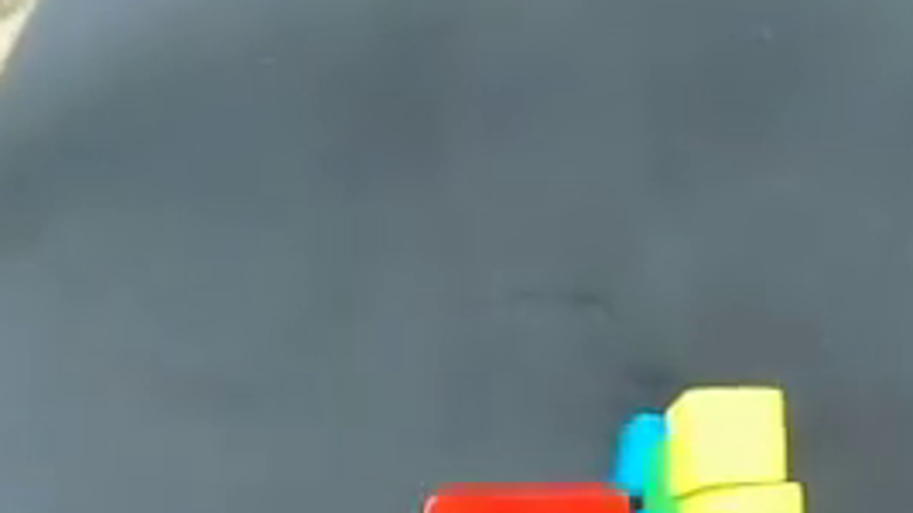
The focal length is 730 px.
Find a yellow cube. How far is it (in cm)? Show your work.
Position in the image: (726, 429)
Edge pixels: (668, 441), (784, 441)
Span in pixels = 784 - 668 = 116 px
Physical span ≈ 3.7 cm
Depth = focal length × physical span / span in pixels = 730 × 3.7 / 116 = 23.3 cm
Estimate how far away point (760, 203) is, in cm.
35.3
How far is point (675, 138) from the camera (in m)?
0.364
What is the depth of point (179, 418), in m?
0.288
